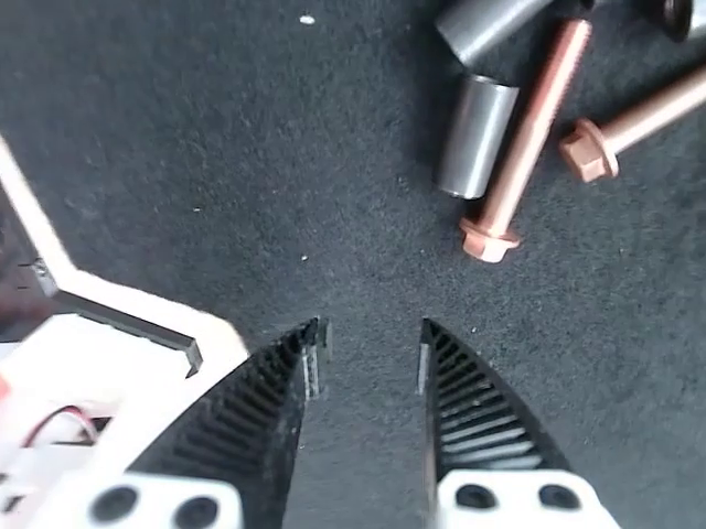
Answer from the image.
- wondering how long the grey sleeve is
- 40 mm
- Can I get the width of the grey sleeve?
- 18 mm
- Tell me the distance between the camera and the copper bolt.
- 173 mm
